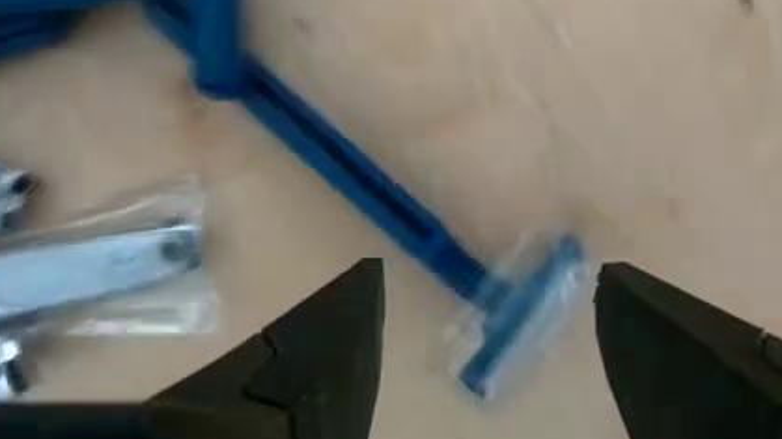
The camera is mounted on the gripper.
Measured against the claw, the blue razor at (370, 204) lies left.
To be level with the blue razor at (370, 204), the gripper must still advance three centimetres.
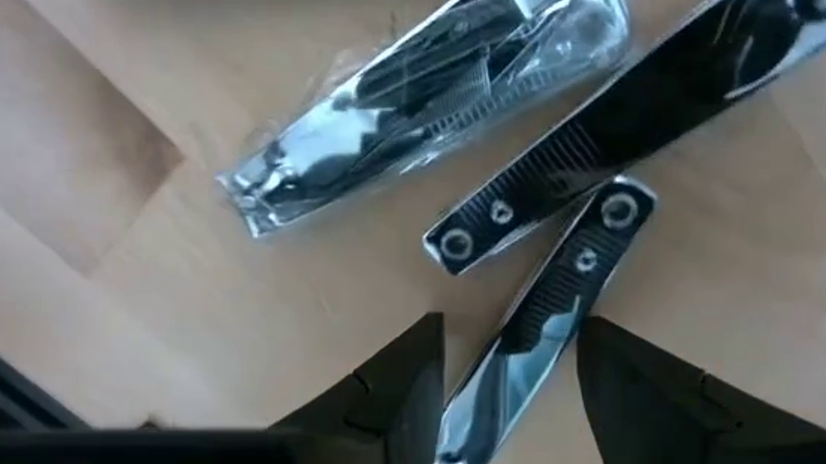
Measured against the claw, the wrapped clipper at (422, 105) lies left.
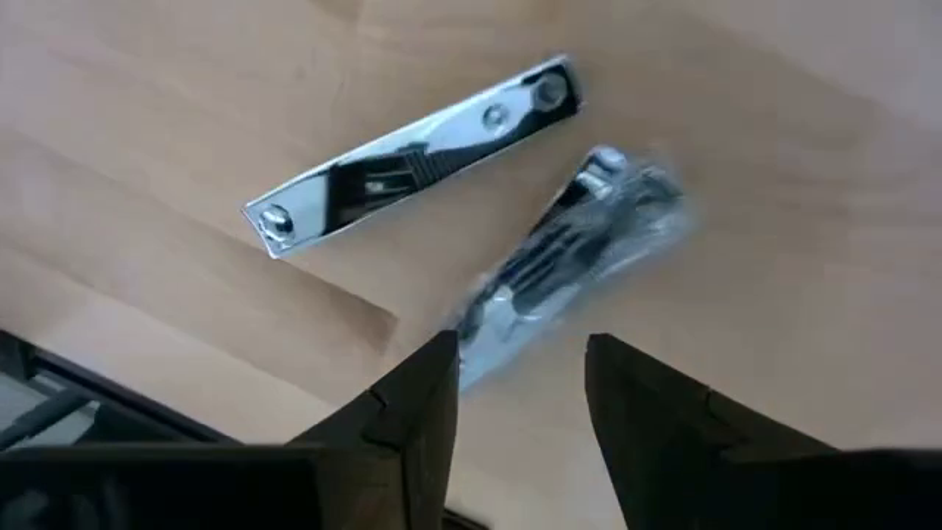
Measured against the claw, the bare chrome nail clipper at (415, 153) lies left.
